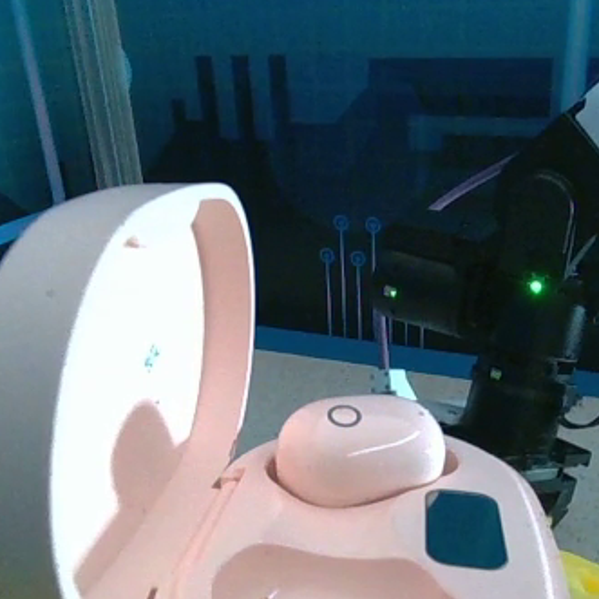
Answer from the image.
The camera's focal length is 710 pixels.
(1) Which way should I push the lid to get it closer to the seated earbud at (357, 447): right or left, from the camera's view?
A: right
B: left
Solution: A
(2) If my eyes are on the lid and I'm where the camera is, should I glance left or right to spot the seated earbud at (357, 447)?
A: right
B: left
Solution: A
